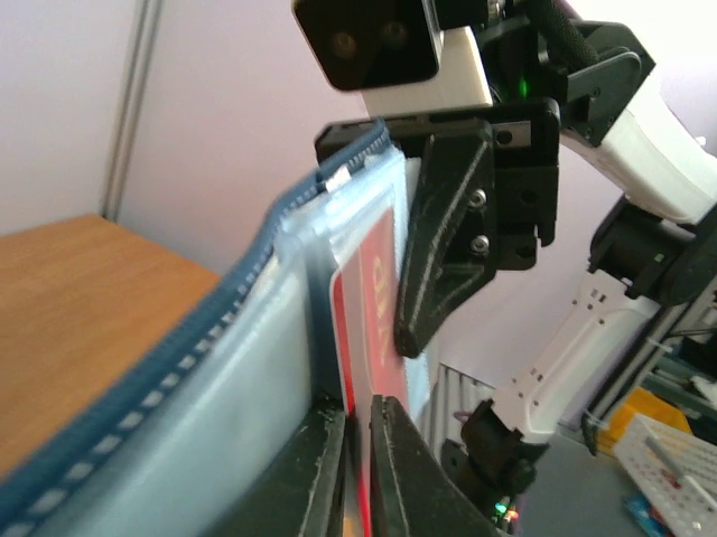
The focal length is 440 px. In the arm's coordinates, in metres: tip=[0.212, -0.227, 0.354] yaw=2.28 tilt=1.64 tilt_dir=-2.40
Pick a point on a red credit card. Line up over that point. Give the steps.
Red credit card: at (364, 284)
Going straight down, the gripper lands at: (357, 420)
Offset right in the image ≈ -0.008 m
Offset up in the image ≈ 0.016 m
Image right, in the arm's axes = (cos(yaw), sin(yaw)) = (cos(2.28), sin(2.28)) = (-0.651, 0.759)
Image up, in the arm's axes = (-sin(yaw), cos(yaw)) = (-0.759, -0.651)
Move = offset right · image right + offset up · image up = -0.008 · (-0.651, 0.759) + 0.016 · (-0.759, -0.651) = (-0.007, -0.016) m
Target = tip + move = (0.212, -0.227) + (-0.007, -0.016) = (0.205, -0.243) m
Length of the move = √((-0.007)² + (-0.016)²) = 0.017 m
Lined up before moving (within 0.02 m)? 0.017 < 0.02, so yes
